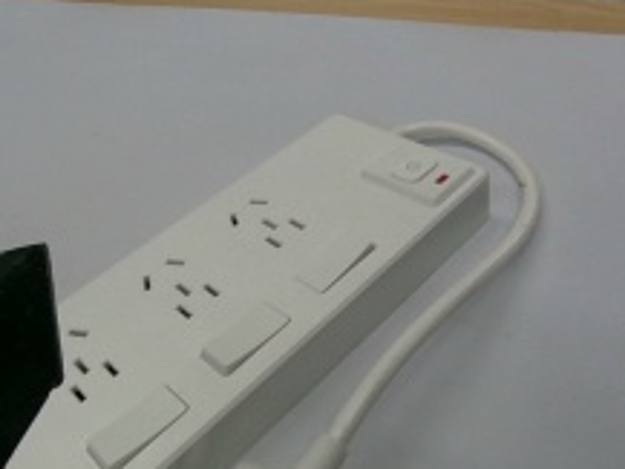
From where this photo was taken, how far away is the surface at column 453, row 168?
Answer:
25.5 cm.
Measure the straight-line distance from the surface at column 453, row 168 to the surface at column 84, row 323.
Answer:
15.3 cm.
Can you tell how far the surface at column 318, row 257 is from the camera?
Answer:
22.8 cm.
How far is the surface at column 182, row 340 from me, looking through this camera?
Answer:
20.7 cm.
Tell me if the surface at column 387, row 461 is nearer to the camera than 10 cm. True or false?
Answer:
False.
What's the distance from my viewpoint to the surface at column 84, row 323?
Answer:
21.9 cm.
